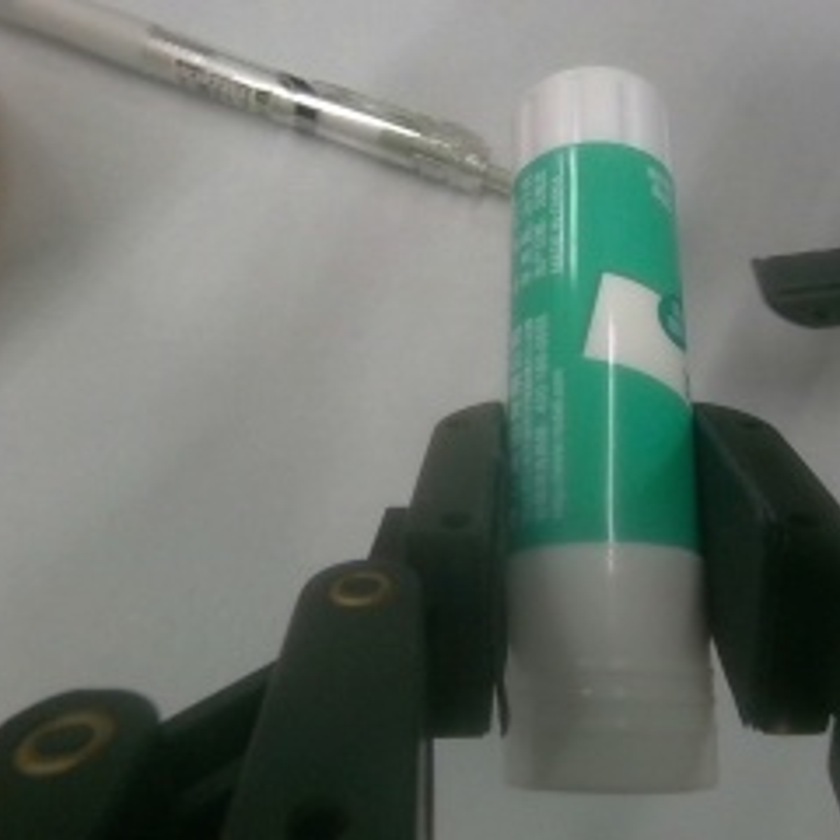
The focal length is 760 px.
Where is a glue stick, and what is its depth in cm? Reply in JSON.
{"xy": [610, 652], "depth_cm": 7.6}
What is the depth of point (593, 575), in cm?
7.8
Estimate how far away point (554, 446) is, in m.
0.08
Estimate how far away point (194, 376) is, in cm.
16.8
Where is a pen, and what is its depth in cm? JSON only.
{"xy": [397, 134], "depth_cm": 19.0}
